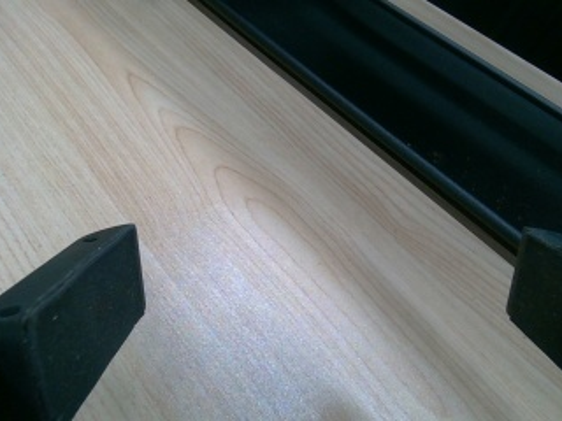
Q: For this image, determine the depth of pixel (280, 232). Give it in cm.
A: 19.7 cm
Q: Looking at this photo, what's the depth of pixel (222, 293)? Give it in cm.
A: 16.4 cm
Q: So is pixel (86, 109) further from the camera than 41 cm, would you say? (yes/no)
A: no
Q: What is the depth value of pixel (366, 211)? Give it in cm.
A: 22.6 cm
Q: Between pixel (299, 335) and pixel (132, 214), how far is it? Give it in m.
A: 0.093 m
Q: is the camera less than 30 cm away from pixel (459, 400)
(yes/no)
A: yes
